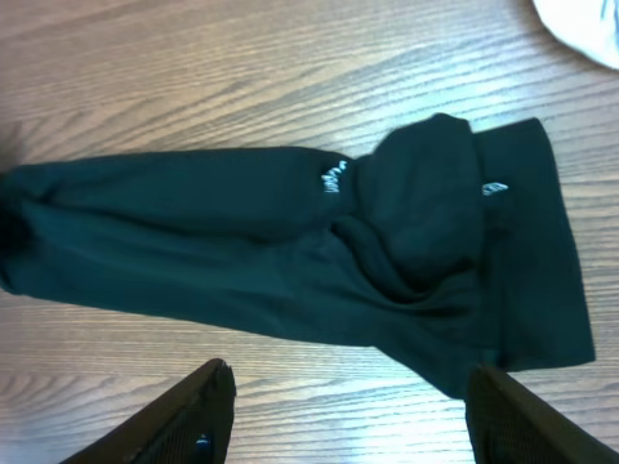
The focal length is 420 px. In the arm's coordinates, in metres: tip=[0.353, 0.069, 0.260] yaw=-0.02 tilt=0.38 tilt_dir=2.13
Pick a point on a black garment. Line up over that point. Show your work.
Black garment: at (396, 250)
Spot straight below the gripper: (415, 240)
Error right in the picture: about -0.016 m
Error up in the picture: about -0.008 m
Picture right, in the arm's axes = (cos(yaw), sin(yaw)) = (cos(-0.02), sin(-0.02)) = (1.000, -0.020)
Picture up, in the arm's axes = (-sin(yaw), cos(yaw)) = (0.020, 1.000)
Move = error right * picture right + error up * picture up = -0.016 * (1.000, -0.020) + (-0.008) * (0.020, 1.000) = (-0.016, -0.008) m
New position = tip + move = (0.353, 0.069) + (-0.016, -0.008) = (0.337, 0.061) m
Distance to move = sqrt((-0.016)^2 + (-0.008)^2) = 0.018 m
Lined up before moving (within 0.02 m)? 0.018 < 0.02, so yes
